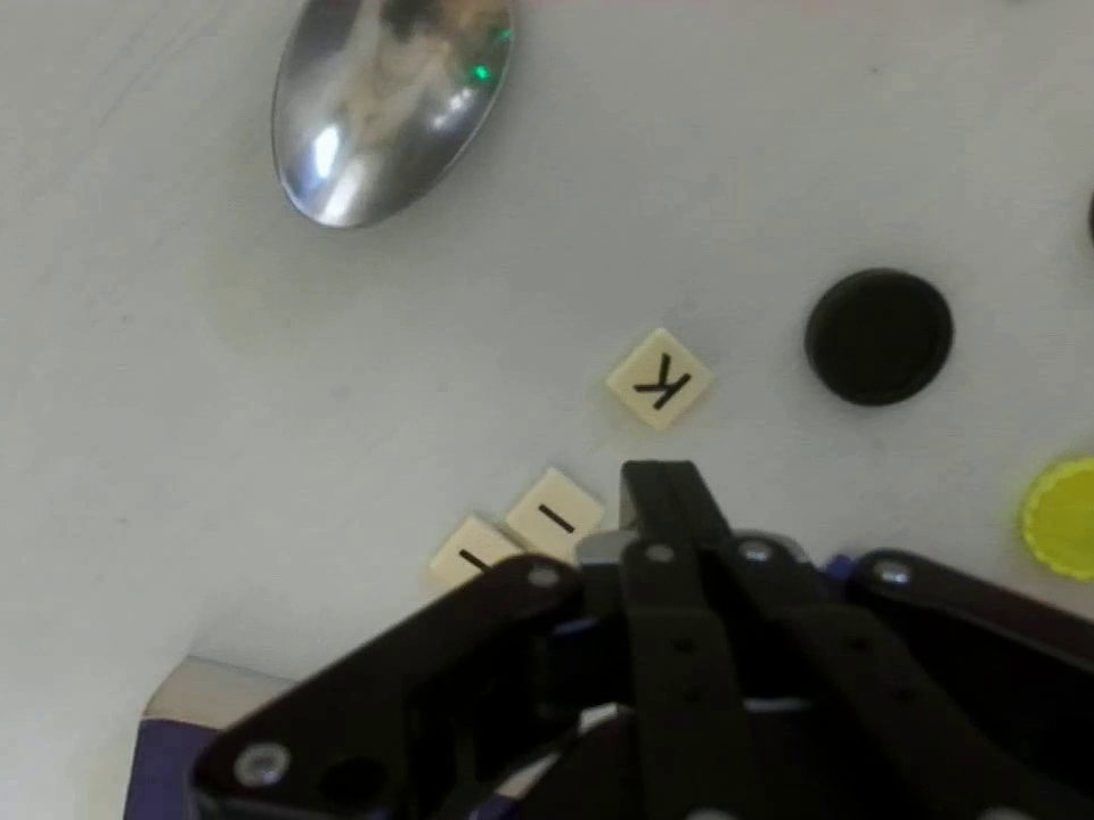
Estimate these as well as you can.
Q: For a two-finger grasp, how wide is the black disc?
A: Close to 3.2 cm.
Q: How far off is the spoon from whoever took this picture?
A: I'd estimate 15.8 cm.
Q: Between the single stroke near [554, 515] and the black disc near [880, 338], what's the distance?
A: ~8.7 cm
